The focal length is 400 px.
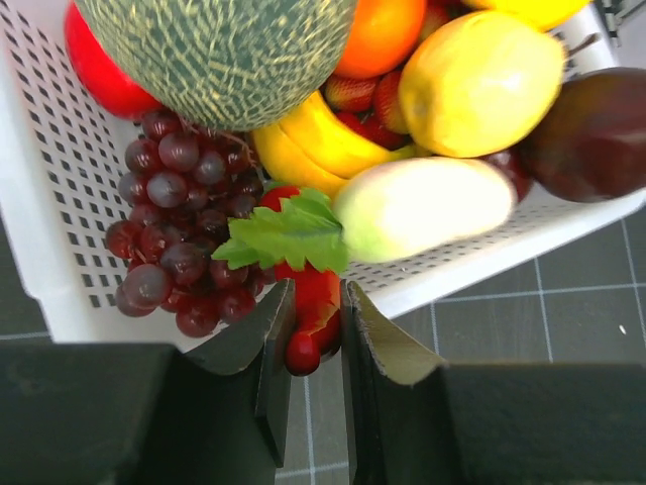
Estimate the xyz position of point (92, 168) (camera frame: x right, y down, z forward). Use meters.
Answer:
(-0.127, -0.040, 0.214)

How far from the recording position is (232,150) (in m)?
0.230

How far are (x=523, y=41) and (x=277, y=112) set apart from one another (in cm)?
12.5

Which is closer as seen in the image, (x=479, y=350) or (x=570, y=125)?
(x=570, y=125)

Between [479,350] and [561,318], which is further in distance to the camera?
[561,318]

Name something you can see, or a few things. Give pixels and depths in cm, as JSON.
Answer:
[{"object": "long red chili", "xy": [316, 302], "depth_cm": 13.3}, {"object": "melon", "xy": [223, 51], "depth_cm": 13.6}, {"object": "yellow lemon", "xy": [479, 82], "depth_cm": 18.9}, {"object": "white basket", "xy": [61, 253], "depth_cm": 16.6}]

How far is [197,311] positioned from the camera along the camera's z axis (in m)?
0.193

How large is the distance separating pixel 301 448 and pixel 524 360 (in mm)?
192

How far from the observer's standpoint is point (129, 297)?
0.175 meters

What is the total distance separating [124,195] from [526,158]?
0.237 metres

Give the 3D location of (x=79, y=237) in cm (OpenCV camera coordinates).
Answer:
(-11.3, -0.2, 18.0)

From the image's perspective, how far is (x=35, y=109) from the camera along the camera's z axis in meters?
0.183

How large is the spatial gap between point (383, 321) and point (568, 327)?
1.019ft

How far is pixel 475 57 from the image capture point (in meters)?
0.189

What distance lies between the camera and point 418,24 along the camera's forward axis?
226mm

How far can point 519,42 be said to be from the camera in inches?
7.41

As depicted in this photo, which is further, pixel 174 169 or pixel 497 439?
pixel 174 169

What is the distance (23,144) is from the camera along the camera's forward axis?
168 millimetres
